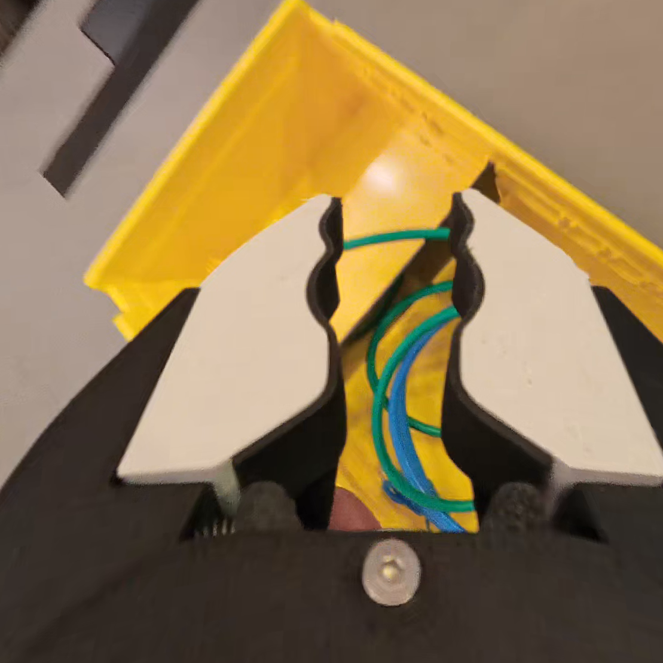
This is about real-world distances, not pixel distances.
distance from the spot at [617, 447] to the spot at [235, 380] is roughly 0.055 metres
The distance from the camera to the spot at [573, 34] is 0.260 metres.
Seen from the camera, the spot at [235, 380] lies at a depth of 0.080 metres.
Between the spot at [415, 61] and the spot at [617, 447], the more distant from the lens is the spot at [415, 61].
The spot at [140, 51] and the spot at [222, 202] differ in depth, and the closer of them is the spot at [222, 202].
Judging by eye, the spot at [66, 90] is 0.469 metres from the camera.
